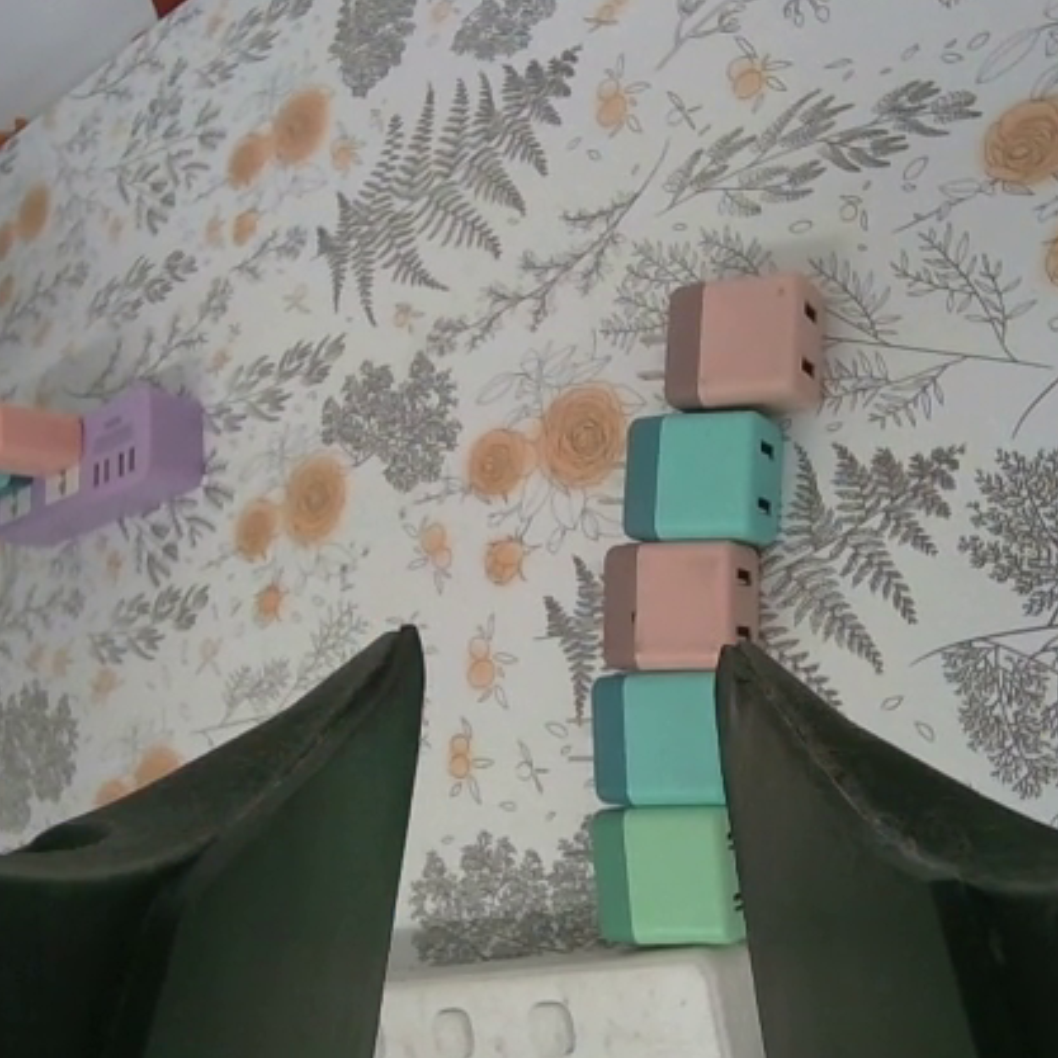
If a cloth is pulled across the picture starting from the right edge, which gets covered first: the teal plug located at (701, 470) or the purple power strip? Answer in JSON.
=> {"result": "the teal plug"}
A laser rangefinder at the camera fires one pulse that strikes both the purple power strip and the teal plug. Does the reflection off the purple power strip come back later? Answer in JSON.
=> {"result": "yes"}
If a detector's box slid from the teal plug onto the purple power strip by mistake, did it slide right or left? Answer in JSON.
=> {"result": "left"}
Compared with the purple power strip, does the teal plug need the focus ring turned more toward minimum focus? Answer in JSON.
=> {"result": "yes"}
